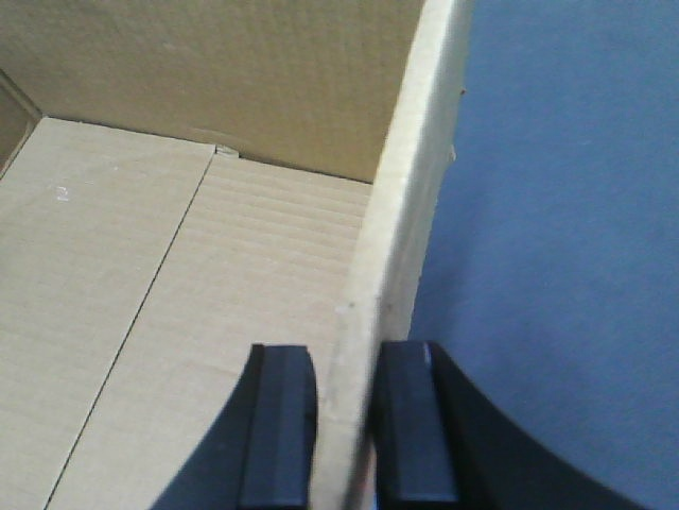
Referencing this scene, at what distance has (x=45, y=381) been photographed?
11.79 inches

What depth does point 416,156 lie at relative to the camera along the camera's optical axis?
0.098 meters

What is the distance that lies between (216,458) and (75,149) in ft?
1.151

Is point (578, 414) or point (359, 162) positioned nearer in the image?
point (359, 162)

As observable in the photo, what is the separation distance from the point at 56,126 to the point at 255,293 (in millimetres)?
205

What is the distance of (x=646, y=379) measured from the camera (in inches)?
16.45

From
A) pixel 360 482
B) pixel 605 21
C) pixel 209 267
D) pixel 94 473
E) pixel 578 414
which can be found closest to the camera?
pixel 360 482

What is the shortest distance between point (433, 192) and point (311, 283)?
0.170 metres

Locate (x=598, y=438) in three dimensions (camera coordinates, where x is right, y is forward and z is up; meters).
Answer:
(0.199, 0.406, -0.154)

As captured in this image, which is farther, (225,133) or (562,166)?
(562,166)

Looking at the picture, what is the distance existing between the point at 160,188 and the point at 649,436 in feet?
1.311

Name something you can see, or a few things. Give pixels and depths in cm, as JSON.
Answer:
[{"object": "belt", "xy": [399, 191], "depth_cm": 9.6}]

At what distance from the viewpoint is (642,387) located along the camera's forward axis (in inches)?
16.38

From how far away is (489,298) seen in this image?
1.520ft

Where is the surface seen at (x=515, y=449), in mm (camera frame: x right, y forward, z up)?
(24, 73, -29)

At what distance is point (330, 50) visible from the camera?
23.0cm

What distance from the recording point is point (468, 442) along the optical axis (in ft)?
0.245

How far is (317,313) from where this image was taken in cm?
29.8
